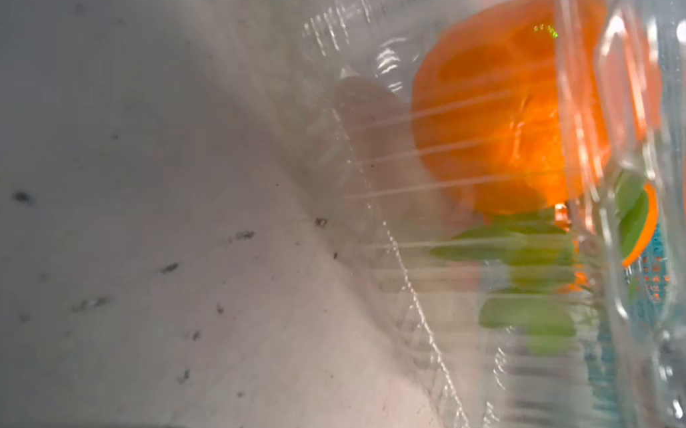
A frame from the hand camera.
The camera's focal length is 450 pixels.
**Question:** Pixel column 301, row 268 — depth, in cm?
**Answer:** ~11.6 centimeters

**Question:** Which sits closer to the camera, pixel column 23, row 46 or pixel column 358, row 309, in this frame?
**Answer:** pixel column 23, row 46

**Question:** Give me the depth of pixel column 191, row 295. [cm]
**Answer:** ~9.6 centimeters

